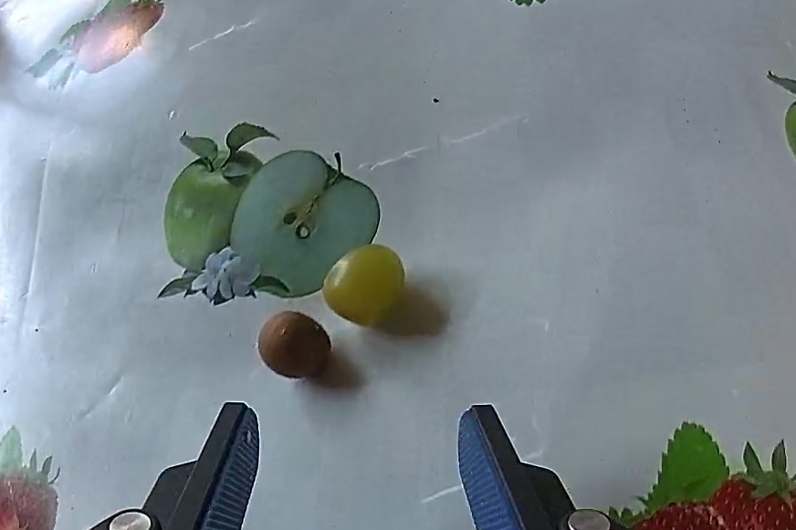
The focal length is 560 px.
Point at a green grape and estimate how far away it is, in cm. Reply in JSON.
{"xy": [363, 285], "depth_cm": 17.2}
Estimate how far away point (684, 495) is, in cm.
12.2
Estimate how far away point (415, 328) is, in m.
0.177
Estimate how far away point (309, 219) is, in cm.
20.8
